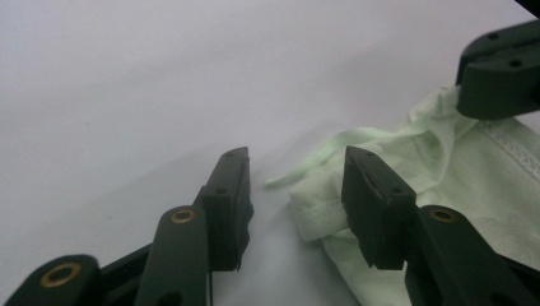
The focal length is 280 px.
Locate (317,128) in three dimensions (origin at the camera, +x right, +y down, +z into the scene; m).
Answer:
(0.025, -0.013, 0.145)

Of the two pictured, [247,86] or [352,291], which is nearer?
[352,291]

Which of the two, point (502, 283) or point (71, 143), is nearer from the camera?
point (502, 283)

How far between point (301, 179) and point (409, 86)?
0.376 ft

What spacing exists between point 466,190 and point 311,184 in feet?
0.244

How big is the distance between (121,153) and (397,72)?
6.97 inches

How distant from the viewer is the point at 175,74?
0.138 m

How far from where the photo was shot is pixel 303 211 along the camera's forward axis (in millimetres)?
96

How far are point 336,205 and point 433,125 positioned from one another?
6.6cm

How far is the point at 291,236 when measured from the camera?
0.114m

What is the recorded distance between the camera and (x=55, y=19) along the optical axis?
5.28 inches

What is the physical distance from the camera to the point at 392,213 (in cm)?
6.7

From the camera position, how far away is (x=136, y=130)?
11.8 centimetres

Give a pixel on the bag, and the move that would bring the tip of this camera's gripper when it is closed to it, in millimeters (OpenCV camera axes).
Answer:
(446,165), offset (66, -2, 5)

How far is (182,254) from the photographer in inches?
2.23

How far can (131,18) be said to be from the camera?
0.488 feet

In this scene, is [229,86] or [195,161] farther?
[229,86]

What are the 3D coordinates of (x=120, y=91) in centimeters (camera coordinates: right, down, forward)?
(-6.8, -2.8, 12.5)
